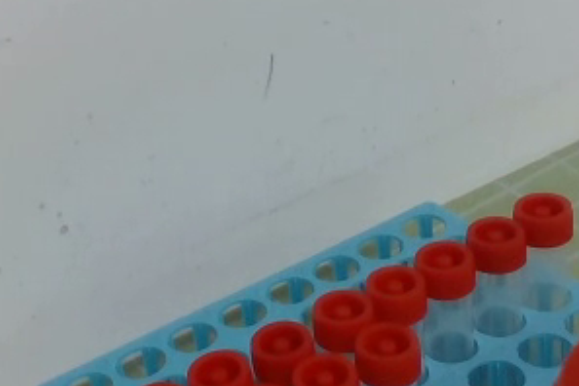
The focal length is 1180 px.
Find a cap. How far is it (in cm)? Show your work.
Pixel: (281, 344)
Opposite edges: (252, 353), (310, 353)
Size in pixels = 310 - 252 = 58 px
Physical size ≈ 2.8 cm
Distance from the camera = focal length * physical size / size in pixels = 1180 * 2.8 / 58 = 57.0 cm
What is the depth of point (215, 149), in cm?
69.2
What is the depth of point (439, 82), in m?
0.755
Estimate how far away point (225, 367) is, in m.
0.568
